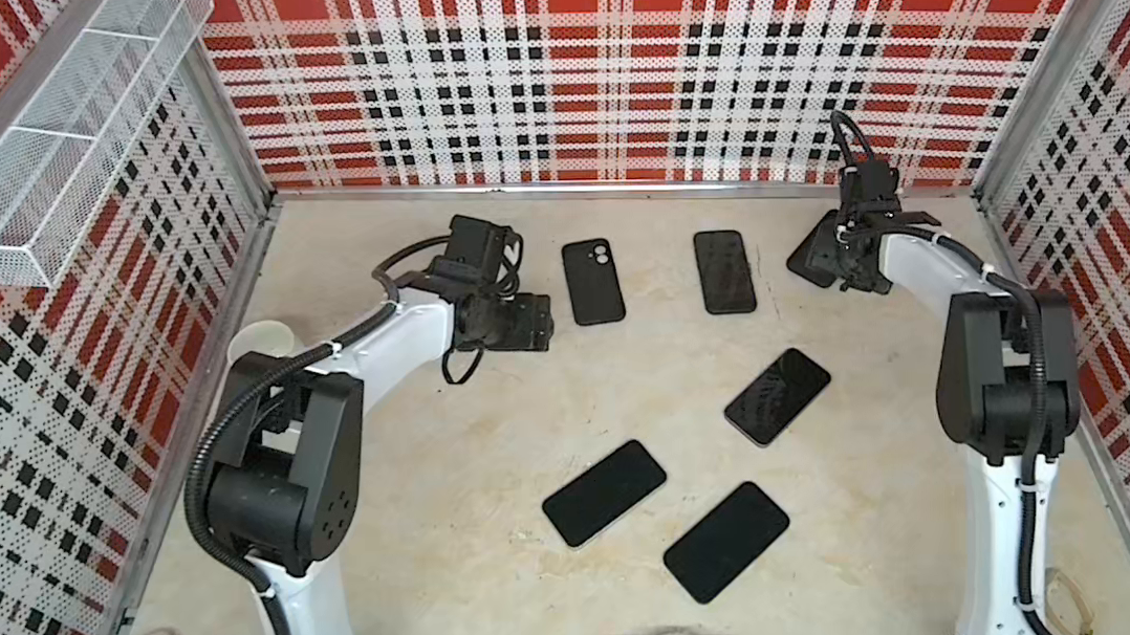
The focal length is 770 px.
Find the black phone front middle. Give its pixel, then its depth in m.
(629, 473), 0.930 m
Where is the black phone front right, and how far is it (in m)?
(744, 521), 0.895 m
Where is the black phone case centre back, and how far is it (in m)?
(596, 293), 1.100 m
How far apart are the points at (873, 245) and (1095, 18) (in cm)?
48.7
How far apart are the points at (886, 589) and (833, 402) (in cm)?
23.5
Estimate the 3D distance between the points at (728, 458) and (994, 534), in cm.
35.7
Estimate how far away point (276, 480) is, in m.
0.513
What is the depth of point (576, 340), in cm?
106.0
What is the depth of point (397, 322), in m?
0.636
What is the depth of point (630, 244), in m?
1.165
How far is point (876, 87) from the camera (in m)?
1.144
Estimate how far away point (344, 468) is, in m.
0.522
